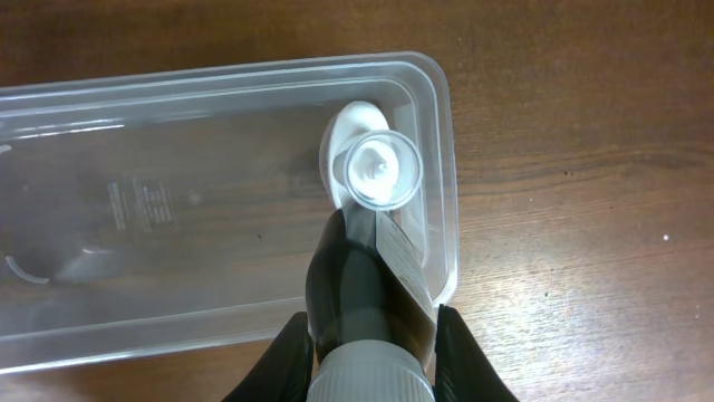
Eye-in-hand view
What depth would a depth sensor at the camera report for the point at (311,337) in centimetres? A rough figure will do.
8 cm

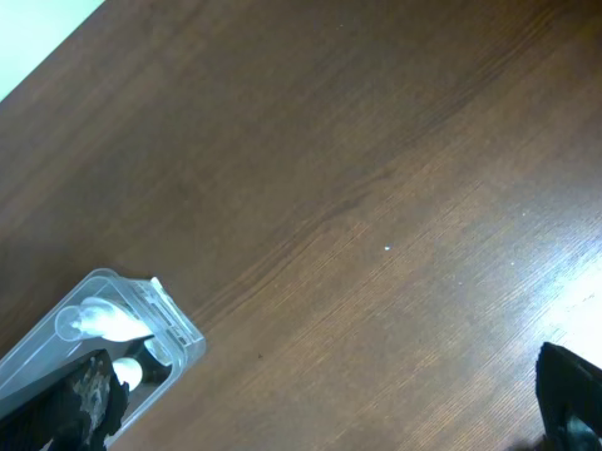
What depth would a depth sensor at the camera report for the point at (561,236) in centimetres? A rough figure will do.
43 cm

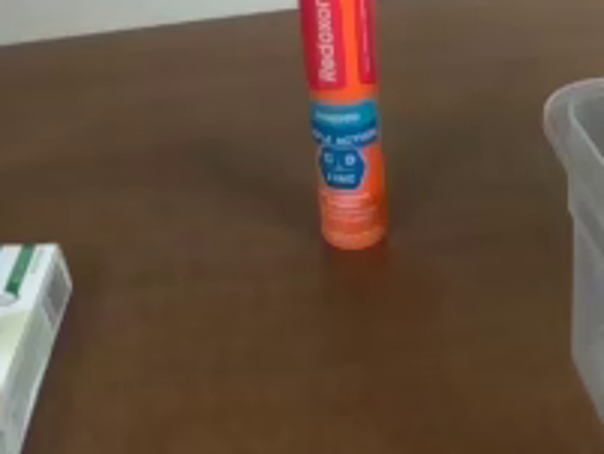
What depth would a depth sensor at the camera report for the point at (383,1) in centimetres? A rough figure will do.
61 cm

